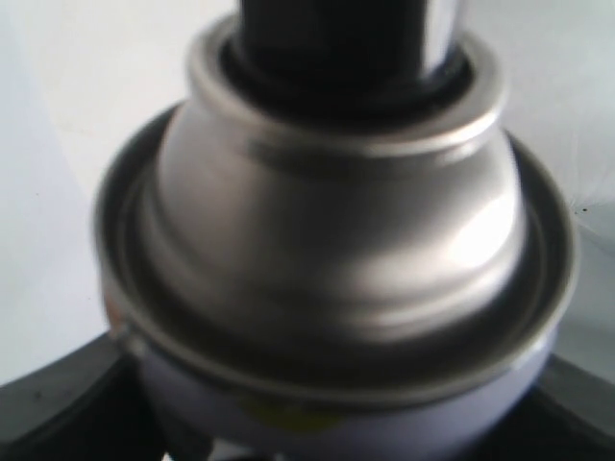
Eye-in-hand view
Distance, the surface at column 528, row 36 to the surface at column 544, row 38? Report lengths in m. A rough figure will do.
0.02m.
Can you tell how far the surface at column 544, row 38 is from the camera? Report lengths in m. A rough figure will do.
0.68m.
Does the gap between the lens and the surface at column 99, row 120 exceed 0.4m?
No.
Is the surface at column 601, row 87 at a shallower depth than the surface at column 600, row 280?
Yes.
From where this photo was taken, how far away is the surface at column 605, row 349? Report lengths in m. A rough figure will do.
0.92m.
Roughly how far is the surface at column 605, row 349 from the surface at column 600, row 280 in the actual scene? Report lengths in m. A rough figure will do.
0.17m.
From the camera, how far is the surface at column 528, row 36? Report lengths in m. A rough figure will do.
0.68m.
